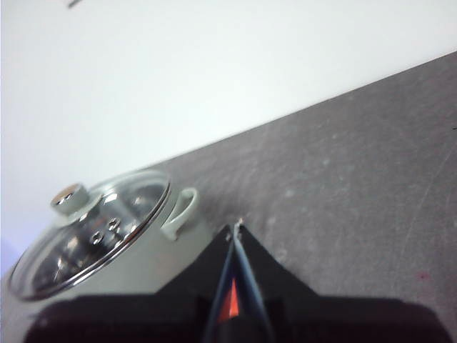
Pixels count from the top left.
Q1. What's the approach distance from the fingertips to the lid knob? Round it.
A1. 25 cm

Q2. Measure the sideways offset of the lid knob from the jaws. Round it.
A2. left: 20 cm

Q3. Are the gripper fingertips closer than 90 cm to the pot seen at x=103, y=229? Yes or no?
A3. yes

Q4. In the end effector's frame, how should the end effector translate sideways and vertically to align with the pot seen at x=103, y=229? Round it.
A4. left: 18 cm, down: 17 cm

